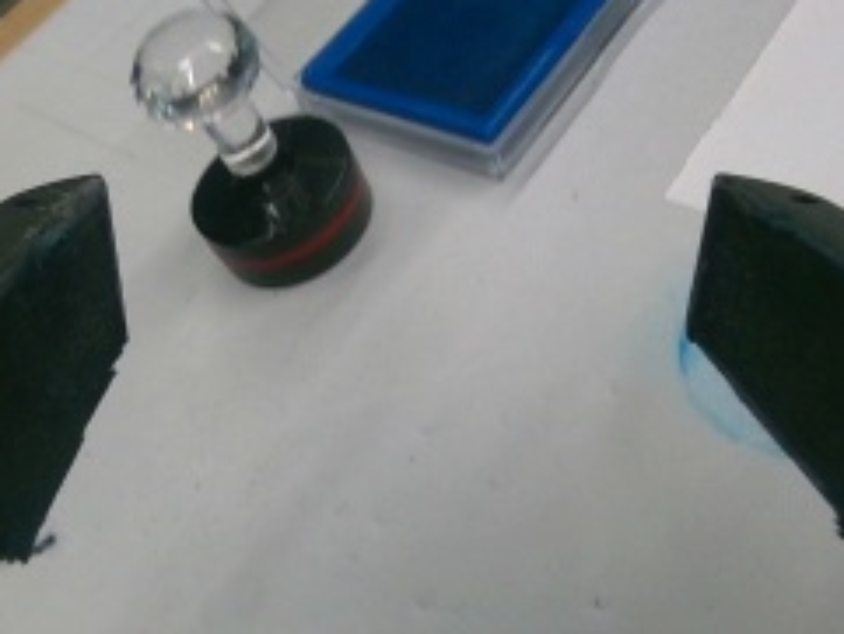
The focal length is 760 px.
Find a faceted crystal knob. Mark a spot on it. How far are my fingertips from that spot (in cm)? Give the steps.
Where the fingertips would meet: at (402, 238), depth ~ 10.8 cm
Faceted crystal knob: at (194, 71), depth ~ 18.9 cm
Forward = object depth - fingertip depth = 18.9 - 10.8 = 8.1 cm
Right of the fingertips ~ -4.8 cm
Down from the fingertips ~ -4.5 cm
Straight-line distance = sqrt(forward**2 + right**2 + down**2) = sqrt(8.1**2 + (-4.8)**2 + (-4.5)**2) = 10.4 cm
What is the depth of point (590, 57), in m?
0.24
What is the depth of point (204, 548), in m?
0.19
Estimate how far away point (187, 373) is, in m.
0.23
